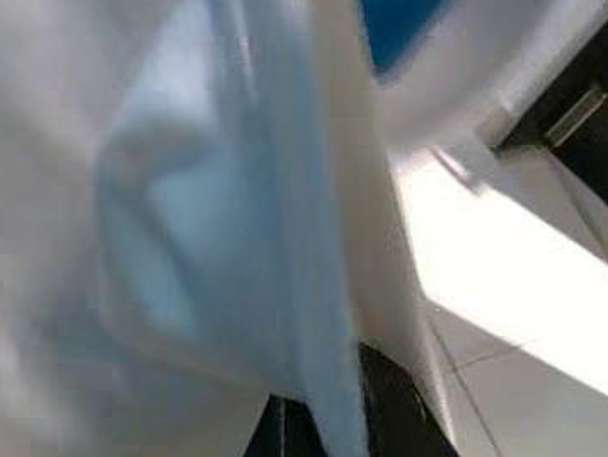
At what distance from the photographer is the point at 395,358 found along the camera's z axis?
0.087 m

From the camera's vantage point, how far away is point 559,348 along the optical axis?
3.385 feet

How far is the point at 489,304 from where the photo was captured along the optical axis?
1038mm

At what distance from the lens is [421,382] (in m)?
0.089

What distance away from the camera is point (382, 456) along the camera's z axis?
72mm

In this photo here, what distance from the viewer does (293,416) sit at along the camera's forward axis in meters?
0.078

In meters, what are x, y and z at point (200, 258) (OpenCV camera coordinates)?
(-0.016, 0.004, 0.104)

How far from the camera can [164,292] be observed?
0.362 feet

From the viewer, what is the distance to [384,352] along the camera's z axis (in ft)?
0.279

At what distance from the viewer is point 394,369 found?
0.083 meters
